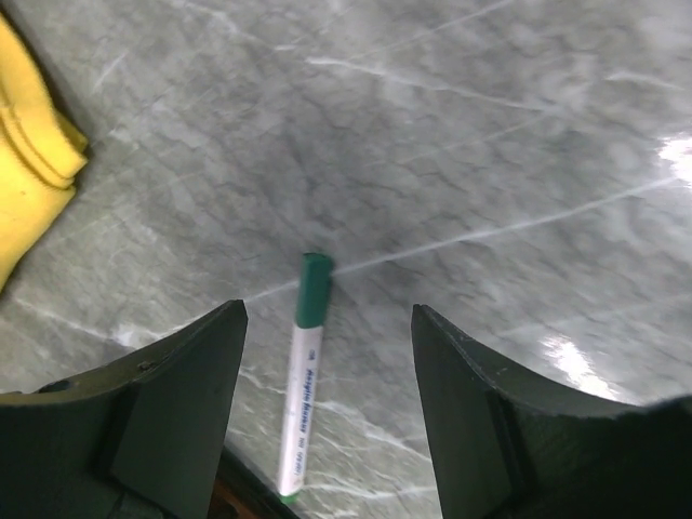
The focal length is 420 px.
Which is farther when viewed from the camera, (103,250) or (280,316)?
(103,250)

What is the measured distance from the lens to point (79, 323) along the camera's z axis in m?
0.23

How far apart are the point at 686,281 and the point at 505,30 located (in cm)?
10.5

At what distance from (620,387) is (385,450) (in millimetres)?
99

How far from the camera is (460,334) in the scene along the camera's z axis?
0.11 metres

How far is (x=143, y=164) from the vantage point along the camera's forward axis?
19.9 cm

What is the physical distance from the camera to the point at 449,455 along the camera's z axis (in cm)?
9.9

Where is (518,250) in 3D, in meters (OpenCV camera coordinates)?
(0.064, -0.004, 0.157)

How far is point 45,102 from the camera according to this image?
186mm

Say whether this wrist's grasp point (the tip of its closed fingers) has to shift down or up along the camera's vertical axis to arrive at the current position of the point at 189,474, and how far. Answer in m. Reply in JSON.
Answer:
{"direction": "down", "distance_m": 0.032}

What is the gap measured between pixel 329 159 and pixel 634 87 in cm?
10.7

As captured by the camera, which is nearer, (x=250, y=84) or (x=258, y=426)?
(x=250, y=84)

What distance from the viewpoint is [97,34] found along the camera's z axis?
0.630ft

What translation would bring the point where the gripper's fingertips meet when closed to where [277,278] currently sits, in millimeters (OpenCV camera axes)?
(-24, -10, 41)

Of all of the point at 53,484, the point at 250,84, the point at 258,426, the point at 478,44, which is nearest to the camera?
the point at 53,484

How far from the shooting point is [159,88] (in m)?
0.19

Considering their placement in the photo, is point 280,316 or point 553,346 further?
point 280,316

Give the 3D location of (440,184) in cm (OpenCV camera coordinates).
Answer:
(3.6, -2.9, 16.0)

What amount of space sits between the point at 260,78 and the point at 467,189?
95 mm

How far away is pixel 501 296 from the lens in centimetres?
16.2

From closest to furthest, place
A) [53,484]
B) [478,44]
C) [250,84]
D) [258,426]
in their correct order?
[53,484] < [478,44] < [250,84] < [258,426]

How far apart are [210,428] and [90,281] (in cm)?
15.4

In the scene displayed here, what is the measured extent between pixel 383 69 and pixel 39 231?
182 millimetres

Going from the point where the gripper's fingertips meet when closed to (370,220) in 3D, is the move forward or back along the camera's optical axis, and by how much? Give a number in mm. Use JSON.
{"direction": "forward", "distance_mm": 22}

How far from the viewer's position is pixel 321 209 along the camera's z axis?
0.18m

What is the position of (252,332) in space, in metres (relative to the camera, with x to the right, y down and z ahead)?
(-0.043, 0.033, 0.200)

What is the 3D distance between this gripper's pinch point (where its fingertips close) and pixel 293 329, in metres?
0.04
